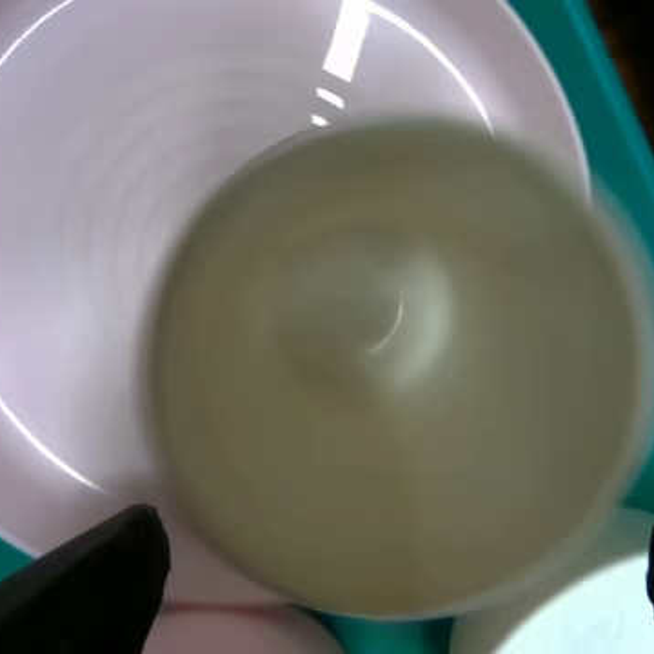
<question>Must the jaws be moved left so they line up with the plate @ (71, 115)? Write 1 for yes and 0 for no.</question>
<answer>1</answer>
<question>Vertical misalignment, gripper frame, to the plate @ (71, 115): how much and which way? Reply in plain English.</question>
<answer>You need 5.5cm up.</answer>
